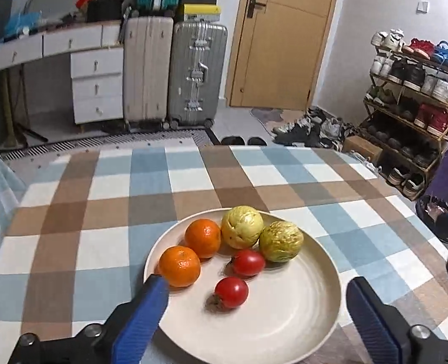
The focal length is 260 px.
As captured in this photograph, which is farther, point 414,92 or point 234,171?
point 414,92

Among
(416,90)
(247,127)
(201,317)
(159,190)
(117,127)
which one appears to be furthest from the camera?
(247,127)

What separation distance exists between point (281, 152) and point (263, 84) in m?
2.48

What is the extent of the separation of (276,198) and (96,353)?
411 millimetres

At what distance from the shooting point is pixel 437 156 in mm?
1353

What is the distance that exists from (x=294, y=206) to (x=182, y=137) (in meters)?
1.58

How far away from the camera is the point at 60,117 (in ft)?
6.69

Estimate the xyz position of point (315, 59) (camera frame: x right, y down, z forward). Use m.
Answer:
(1.050, -1.522, 2.745)

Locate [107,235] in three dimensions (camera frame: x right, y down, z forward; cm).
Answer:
(-16.7, 7.1, 33.3)

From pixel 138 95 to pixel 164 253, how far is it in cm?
173.6

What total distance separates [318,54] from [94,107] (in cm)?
251.1

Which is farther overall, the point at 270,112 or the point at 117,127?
the point at 270,112

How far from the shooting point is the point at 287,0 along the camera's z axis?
2252 mm

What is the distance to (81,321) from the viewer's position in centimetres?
21.9

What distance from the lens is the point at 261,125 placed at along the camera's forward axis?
2404 millimetres

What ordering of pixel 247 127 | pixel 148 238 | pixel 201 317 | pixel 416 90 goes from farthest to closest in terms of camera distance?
pixel 247 127 → pixel 416 90 → pixel 148 238 → pixel 201 317

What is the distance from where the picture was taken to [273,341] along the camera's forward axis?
0.735 feet

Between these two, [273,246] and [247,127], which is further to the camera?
[247,127]

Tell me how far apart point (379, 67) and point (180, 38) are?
1.49 metres

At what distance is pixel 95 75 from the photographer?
1548mm

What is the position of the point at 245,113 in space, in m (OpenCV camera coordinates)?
(0.222, -0.731, 2.669)

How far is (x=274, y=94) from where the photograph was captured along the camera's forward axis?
292.5 centimetres

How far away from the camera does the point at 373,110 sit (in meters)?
1.97
